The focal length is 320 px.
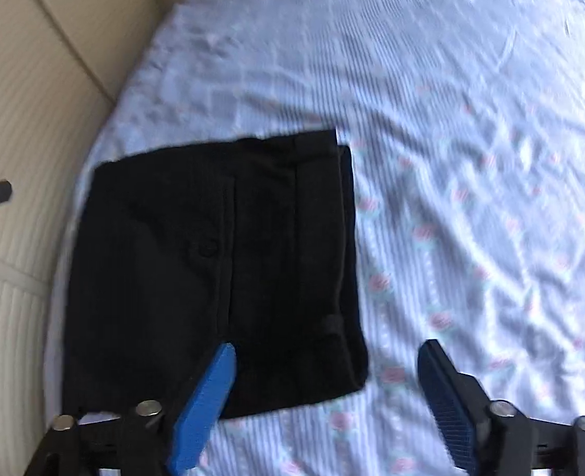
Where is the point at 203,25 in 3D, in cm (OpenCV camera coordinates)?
(-23.6, -52.9, 65.3)

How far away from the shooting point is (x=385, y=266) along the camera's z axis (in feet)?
1.000

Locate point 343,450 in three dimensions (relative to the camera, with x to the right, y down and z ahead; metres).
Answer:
(0.043, 0.199, 0.251)

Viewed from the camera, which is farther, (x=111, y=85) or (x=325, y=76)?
(x=111, y=85)

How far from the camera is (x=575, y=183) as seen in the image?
281 millimetres

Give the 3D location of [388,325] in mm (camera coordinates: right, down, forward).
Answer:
(89, 82, 283)

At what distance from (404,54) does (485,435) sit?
52.1 cm

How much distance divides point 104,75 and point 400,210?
1462 mm

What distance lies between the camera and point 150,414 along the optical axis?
2.78 inches

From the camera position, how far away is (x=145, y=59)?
0.684 m

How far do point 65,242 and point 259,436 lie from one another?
45.2 centimetres

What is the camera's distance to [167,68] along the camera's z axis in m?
0.597

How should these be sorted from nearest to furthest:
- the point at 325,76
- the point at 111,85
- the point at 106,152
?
the point at 325,76, the point at 106,152, the point at 111,85

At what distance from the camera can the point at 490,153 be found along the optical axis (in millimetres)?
325

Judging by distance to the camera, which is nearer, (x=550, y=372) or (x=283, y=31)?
(x=550, y=372)

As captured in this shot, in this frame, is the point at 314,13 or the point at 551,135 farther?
the point at 314,13

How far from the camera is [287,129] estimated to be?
0.407 metres

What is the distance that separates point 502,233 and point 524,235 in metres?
0.028

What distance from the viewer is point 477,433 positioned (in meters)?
0.057

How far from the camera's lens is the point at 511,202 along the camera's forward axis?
0.969 feet

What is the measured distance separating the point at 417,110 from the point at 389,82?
0.223ft

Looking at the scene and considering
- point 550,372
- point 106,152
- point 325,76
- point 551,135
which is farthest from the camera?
point 106,152

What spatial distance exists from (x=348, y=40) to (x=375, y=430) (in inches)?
22.32
